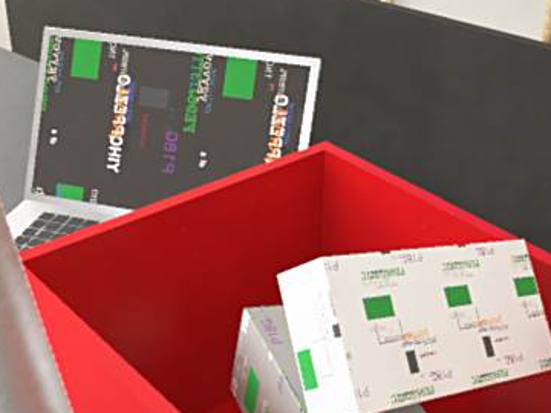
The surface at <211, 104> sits 106.3 cm from the camera.
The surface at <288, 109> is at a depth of 103.9 cm.
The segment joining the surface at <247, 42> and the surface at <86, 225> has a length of 54.4 cm.
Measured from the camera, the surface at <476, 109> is 125.8 cm away.
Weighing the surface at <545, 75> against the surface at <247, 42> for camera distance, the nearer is the surface at <545, 75>.
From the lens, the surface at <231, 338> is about 80.2 cm away.
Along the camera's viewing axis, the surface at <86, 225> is 107.8 cm out.
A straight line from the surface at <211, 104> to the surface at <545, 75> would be 42.5 cm long.
